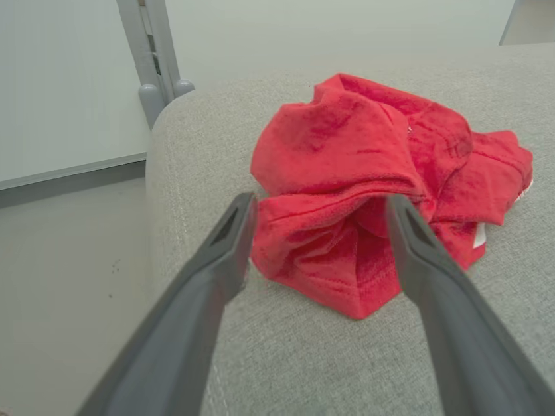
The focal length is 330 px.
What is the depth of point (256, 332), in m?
0.19
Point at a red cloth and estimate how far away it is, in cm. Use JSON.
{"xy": [367, 144], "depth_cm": 16.5}
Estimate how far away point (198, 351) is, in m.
0.07
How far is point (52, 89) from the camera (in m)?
0.60
